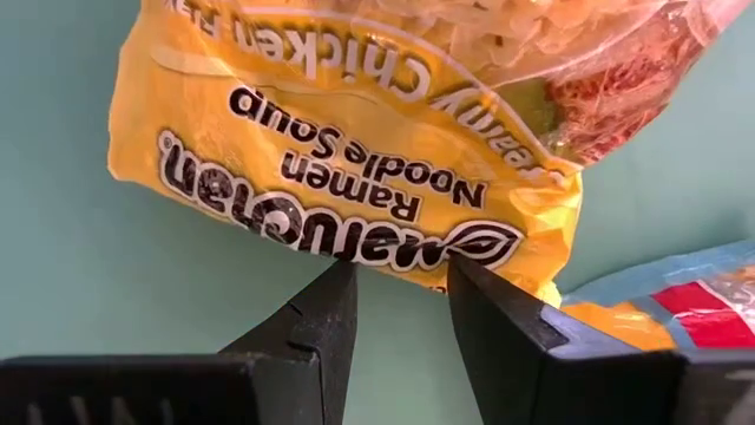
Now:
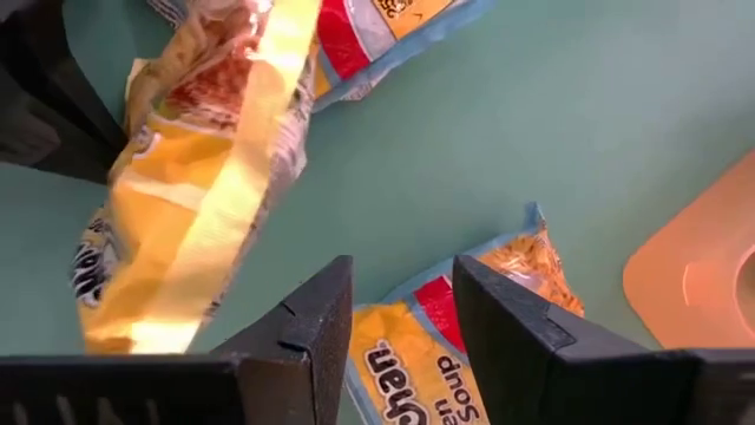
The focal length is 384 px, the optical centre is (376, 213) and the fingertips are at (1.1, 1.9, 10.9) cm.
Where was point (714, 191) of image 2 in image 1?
out of view
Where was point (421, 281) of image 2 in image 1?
[657, 283]
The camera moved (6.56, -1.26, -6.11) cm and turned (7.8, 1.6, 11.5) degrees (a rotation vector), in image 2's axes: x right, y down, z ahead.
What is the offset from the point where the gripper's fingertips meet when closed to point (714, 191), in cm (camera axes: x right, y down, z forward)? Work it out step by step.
Same point in image 1: out of view, so can't triangulate
Estimated depth ≈ 21.2 cm
Right of the camera ≈ 18.9 cm
Down from the camera ≈ -1.2 cm
Offset = (right, down, depth) - fingertips = (18.9, -1.2, 21.2) - (1.1, 1.9, 10.9) = (17.8, -3.1, 10.3) cm
Would closing now pinch that exact spot? no
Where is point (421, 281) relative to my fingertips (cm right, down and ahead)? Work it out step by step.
Same point in image 1: (657, 283)
Lens distortion: small
With the camera's turn undone = (657, 283) rotated by (-7.8, -1.6, -11.5) degrees = (661, 279)
Disparity in x = 661 - 421 = 240 px
Pixels from centre = 661 - 376 = 285 px
Depth = (focal length × move right - pixels from centre × move ahead) / disparity = (384 × 6.56 - 285 × (-6.11)) / 240 = (2519.04 - (-1741.35)) / 240 = 4260.39 / 240 = 17.8 cm
Right of the camera = (x - centre x) × depth / focal length = (421 - 376) × 17.8 / 384 = 2.1 cm
Down from the camera = (y - centre y) × depth / focal length = (281 - 213) × 17.8 / 384 = 3.2 cm
Offset = (right, down, depth) - fingertips = (2.1, 3.2, 17.8) - (1.1, 1.9, 10.9) = (1.0, 1.3, 6.9) cm
Would closing now pinch that exact spot? no
